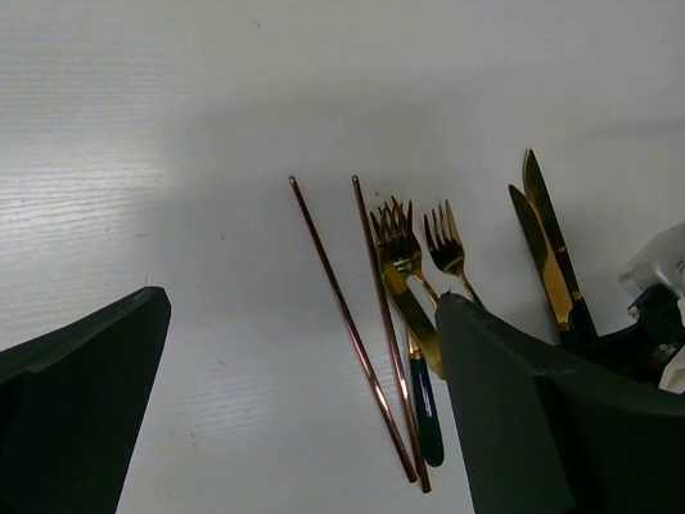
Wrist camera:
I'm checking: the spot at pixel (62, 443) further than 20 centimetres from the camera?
no
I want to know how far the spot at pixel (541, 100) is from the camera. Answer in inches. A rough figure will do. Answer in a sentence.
The spot at pixel (541, 100) is at a depth of 14 inches.
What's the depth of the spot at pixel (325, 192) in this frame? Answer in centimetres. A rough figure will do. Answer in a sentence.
From where the picture was taken, the spot at pixel (325, 192) is about 31 centimetres away.
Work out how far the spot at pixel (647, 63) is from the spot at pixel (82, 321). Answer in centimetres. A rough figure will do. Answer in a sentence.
distance from the spot at pixel (647, 63) to the spot at pixel (82, 321) is roughly 41 centimetres
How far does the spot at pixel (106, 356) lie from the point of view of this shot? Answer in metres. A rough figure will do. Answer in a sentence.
From where the picture was taken, the spot at pixel (106, 356) is about 0.11 metres away.
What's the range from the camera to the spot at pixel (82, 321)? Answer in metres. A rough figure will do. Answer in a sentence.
The distance from the camera to the spot at pixel (82, 321) is 0.11 metres.
